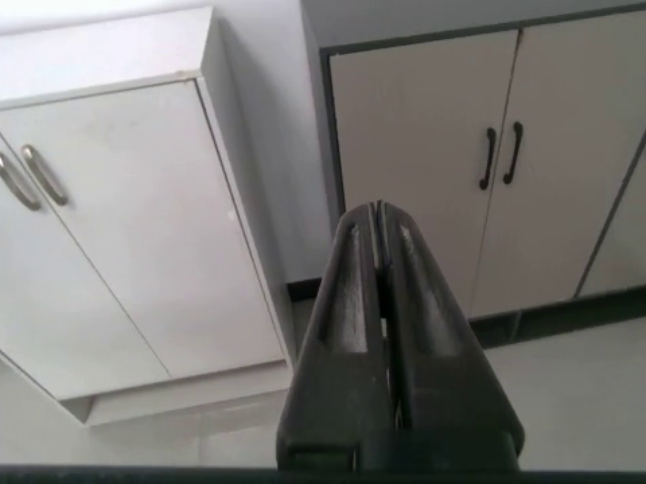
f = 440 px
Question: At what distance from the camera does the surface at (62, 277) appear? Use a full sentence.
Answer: The camera is separated from the surface at (62, 277) by 80.4 cm.

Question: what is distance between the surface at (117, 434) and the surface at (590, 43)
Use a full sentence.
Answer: The real-world distance between the surface at (117, 434) and the surface at (590, 43) is approximately 132.0 cm.

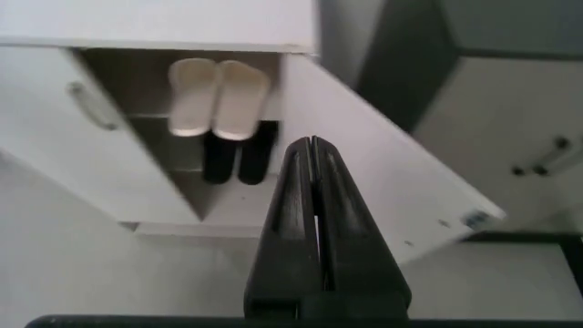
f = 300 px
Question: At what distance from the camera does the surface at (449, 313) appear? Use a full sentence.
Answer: The camera is separated from the surface at (449, 313) by 98.2 cm.

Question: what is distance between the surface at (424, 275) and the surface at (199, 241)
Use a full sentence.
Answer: The real-world distance between the surface at (424, 275) and the surface at (199, 241) is approximately 83.6 cm.

